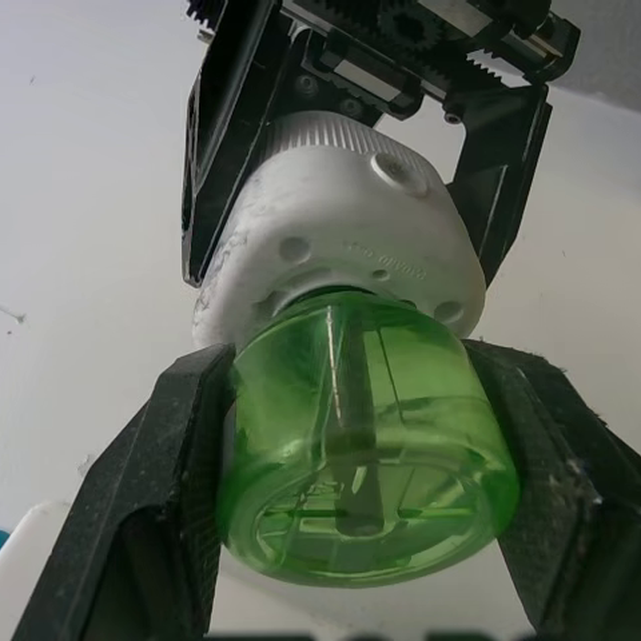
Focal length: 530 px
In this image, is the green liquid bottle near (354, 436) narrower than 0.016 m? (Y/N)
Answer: N
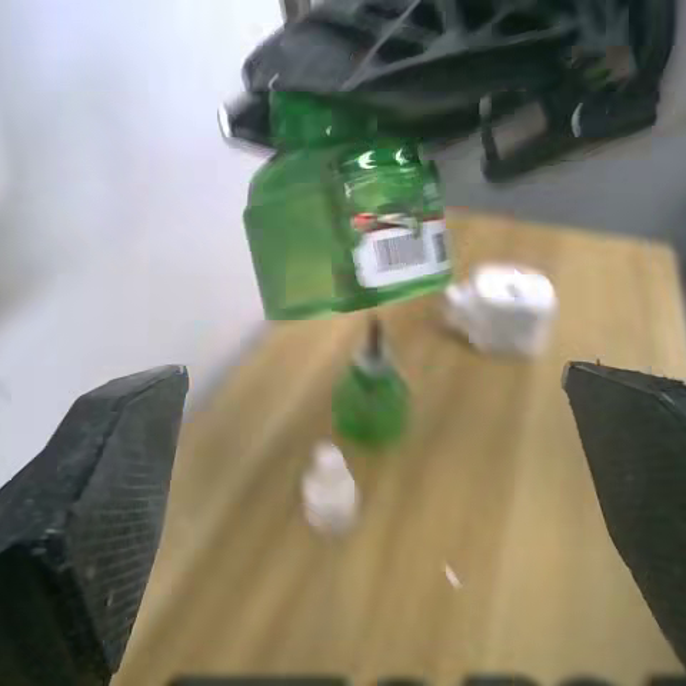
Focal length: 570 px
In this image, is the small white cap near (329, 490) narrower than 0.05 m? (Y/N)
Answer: Y
